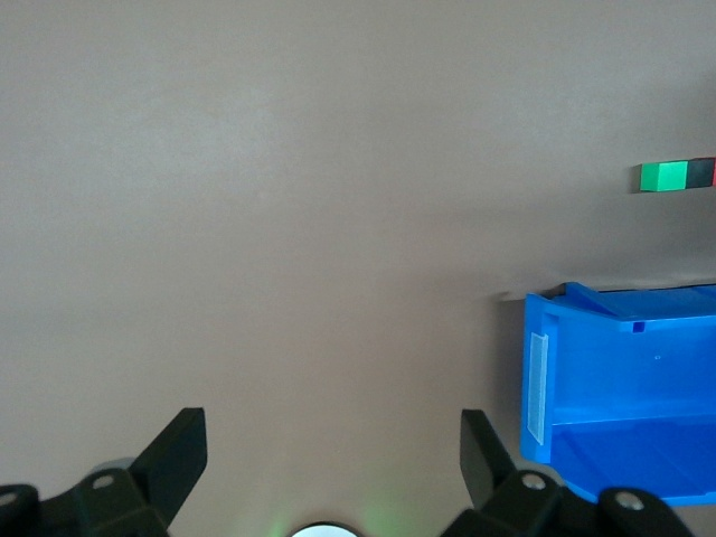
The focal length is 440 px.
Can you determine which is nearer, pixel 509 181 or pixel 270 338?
pixel 509 181

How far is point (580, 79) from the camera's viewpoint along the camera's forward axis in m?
0.539

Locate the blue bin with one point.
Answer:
(558, 382)

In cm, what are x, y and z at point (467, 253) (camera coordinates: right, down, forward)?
(14.3, -2.7, 58.8)

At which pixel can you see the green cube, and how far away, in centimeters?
(669,177), 54.1 centimeters

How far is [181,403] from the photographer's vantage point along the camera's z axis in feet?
2.087

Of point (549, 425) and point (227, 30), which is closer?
point (227, 30)

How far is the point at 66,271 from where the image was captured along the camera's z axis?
0.590 m

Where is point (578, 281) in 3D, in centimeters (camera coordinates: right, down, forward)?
(30.2, 1.1, 59.8)

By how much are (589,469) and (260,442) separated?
1.511ft

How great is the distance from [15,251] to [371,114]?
514 millimetres

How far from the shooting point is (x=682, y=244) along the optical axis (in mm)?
587

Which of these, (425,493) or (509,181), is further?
(425,493)

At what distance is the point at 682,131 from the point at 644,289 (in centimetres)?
21.1

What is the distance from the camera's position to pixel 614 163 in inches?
22.13

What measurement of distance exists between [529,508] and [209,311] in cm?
56.6

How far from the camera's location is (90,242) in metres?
0.581

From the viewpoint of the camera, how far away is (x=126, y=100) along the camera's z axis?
541 mm

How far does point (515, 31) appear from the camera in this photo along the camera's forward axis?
0.525 meters
